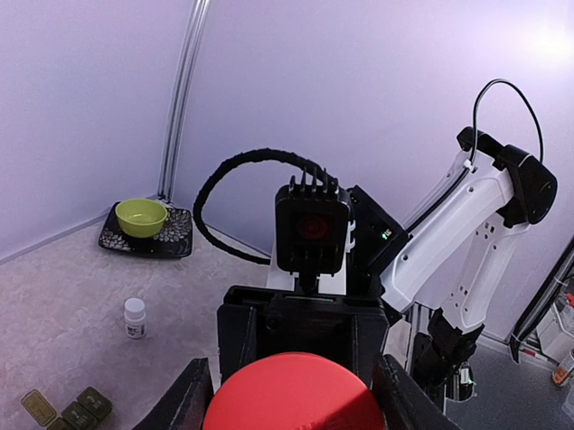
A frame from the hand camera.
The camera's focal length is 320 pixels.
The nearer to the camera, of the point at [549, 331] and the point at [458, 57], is the point at [458, 57].
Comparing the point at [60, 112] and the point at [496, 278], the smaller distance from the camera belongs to the point at [496, 278].
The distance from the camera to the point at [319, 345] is 7 in.
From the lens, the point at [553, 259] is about 21 in away.
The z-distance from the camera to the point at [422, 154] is 24 in.
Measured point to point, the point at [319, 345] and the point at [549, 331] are 33 in apart.
